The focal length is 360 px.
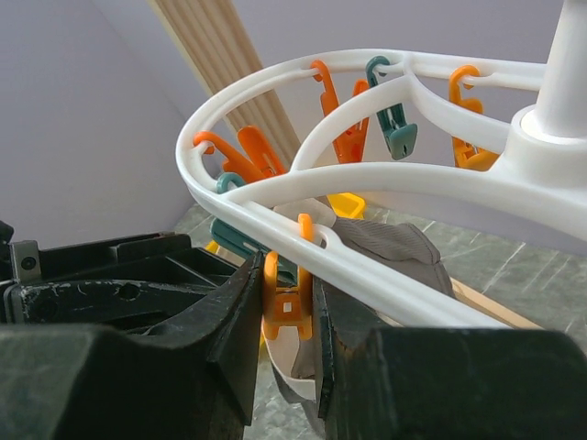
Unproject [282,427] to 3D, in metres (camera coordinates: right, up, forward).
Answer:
(-0.028, -0.321, 0.548)

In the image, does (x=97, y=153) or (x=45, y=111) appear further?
(x=97, y=153)

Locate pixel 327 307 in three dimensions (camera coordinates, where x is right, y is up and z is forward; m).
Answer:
(0.007, -0.022, 0.090)

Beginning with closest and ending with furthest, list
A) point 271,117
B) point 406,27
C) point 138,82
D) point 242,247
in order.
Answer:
point 242,247 < point 271,117 < point 406,27 < point 138,82

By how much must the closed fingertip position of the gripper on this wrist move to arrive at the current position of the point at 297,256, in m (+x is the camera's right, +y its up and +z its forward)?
(0.004, 0.007, -0.037)

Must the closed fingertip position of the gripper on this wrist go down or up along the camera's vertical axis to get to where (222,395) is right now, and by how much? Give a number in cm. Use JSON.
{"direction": "down", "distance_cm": 1.9}

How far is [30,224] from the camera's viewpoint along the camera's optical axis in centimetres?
73.5

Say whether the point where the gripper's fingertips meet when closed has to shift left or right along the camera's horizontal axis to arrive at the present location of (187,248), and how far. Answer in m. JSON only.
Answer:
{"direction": "left", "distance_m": 0.066}

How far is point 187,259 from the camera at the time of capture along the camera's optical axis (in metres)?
0.225

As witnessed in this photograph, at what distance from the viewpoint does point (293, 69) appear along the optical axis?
0.648ft

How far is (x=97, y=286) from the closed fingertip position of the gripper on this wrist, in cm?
9.0

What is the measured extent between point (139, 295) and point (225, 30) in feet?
0.596

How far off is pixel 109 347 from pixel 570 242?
65.6 cm

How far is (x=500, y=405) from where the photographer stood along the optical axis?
1.15 inches

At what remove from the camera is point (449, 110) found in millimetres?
144

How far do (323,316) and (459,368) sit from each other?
0.056 metres

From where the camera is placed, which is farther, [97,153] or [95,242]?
[97,153]

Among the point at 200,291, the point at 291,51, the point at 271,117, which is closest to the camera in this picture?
the point at 200,291

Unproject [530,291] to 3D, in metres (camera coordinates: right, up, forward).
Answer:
(0.342, -0.108, 0.530)

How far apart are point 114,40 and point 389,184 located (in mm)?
876

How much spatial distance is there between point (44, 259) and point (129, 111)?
76.3 centimetres

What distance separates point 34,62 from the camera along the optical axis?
26.97 inches

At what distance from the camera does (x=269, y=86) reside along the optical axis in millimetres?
196

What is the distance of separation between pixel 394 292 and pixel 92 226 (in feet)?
2.924

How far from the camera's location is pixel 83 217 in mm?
808

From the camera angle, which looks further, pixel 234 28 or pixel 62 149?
pixel 62 149

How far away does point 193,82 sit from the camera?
2.546ft
